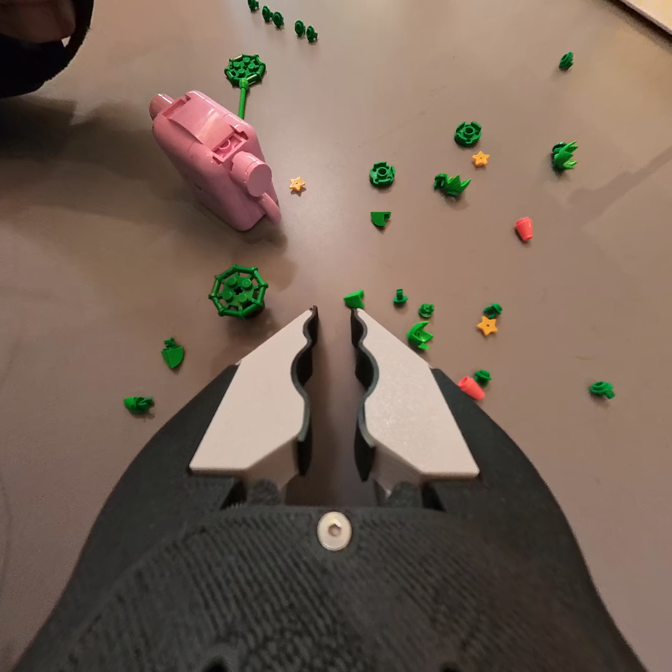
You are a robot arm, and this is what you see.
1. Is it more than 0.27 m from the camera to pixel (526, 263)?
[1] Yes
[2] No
2
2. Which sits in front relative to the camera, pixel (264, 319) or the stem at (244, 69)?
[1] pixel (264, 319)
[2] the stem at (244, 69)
1
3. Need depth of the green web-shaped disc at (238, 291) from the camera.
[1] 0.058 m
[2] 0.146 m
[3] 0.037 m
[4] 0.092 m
2
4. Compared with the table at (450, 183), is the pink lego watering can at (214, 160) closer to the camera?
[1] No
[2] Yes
2
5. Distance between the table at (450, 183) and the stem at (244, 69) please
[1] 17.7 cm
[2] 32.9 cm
1
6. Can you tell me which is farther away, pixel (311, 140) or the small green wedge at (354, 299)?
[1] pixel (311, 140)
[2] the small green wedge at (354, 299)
1
